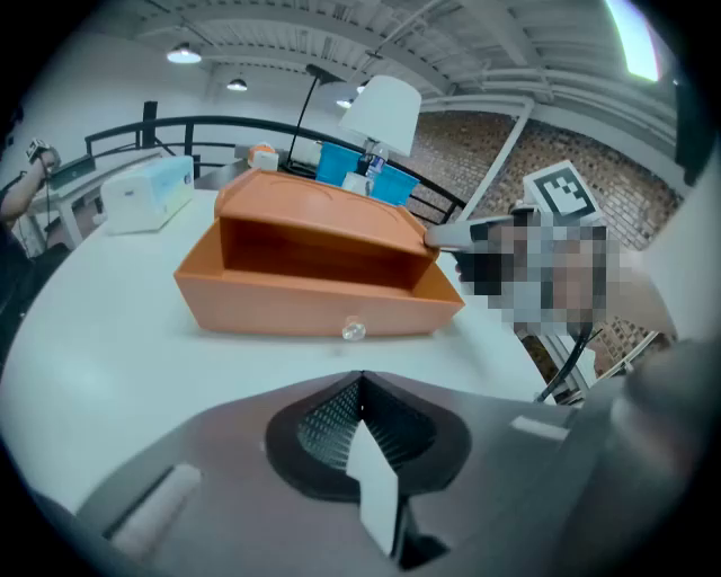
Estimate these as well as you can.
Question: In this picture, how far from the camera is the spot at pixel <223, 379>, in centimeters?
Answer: 9.4 centimeters

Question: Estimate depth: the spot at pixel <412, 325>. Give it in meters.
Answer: 0.171 meters

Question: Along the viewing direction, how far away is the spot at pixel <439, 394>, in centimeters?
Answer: 7.1 centimeters

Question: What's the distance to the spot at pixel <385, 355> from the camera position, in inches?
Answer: 6.3 inches

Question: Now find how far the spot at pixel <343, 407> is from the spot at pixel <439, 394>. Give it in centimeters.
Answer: 5.0 centimeters

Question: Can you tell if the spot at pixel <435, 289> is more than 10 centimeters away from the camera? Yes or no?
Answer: yes

